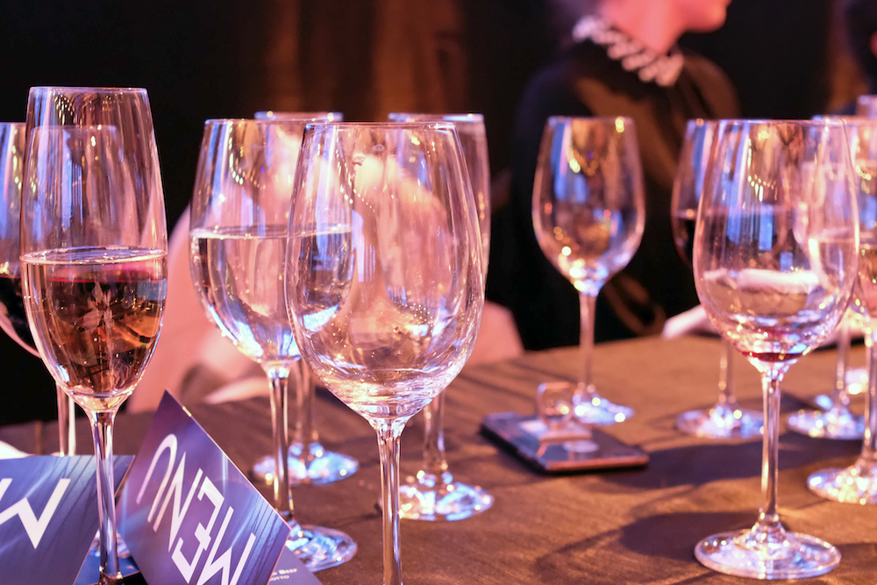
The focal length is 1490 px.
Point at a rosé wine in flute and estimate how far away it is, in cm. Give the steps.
Location: (96, 317)
Opposite edges: (89, 249), (104, 407)
Apparent span = sqrt((104 - 89)**2 + (407 - 249)**2) = 159 px
Real span ~ 6.7 cm
Distance = focal length * real span / apparent span = 1490 * 6.7 / 159 = 62.8 cm
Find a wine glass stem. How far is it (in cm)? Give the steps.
Location: (770, 447)
Opposite edges: (768, 526), (773, 367)
Apparent span = sqrt((773 - 768)**2 + (526 - 367)**2) = 159 px
Real span ~ 7.9 cm
Distance = focal length * real span / apparent span = 1490 * 7.9 / 159 = 74.0 cm
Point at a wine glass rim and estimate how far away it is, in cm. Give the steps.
Location: (384, 124)
Opposite edges: (305, 126), (452, 124)
Apparent span = sqrt((452 - 305)**2 + (126 - 124)**2) = 147 px
Real span ~ 5.9 cm
Distance = focal length * real span / apparent span = 1490 * 5.9 / 147 = 59.8 cm
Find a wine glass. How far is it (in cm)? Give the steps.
Location: (774, 292)
Opposite edges: (767, 576), (781, 124)
Apparent span = sqrt((781 - 767)**2 + (576 - 124)**2) = 452 px
Real span ~ 21.7 cm
Distance = focal length * real span / apparent span = 1490 * 21.7 / 452 = 71.5 cm
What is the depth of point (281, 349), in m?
0.722
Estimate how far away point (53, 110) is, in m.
0.631
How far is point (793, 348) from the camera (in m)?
0.719
